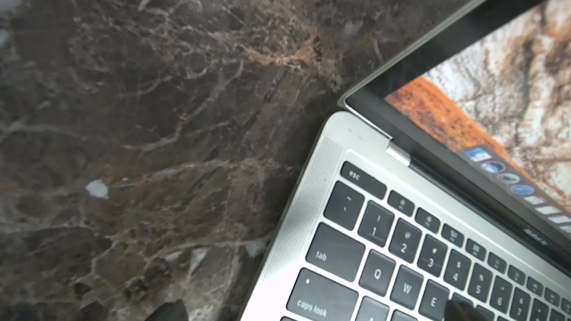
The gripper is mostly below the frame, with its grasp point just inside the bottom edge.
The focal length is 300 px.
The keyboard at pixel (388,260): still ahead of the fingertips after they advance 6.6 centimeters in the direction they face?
no
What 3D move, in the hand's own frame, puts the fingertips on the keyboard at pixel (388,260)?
3.5 centimeters to the right, 2.1 centimeters down and 4.0 centimeters forward
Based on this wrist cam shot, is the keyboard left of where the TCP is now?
no
